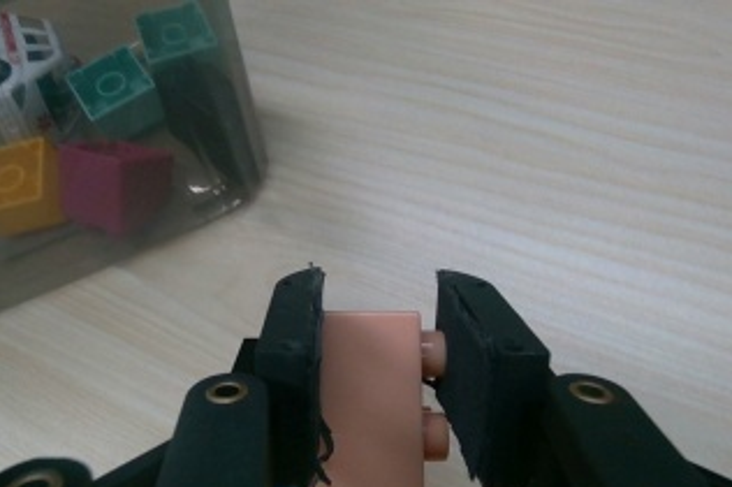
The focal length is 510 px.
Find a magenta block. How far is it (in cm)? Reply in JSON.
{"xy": [114, 175], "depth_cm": 20.2}
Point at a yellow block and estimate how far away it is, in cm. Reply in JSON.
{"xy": [12, 182], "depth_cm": 20.7}
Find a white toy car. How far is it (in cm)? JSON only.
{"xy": [19, 63], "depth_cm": 21.1}
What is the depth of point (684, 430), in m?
0.161
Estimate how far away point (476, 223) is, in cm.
20.2
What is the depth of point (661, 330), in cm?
17.5
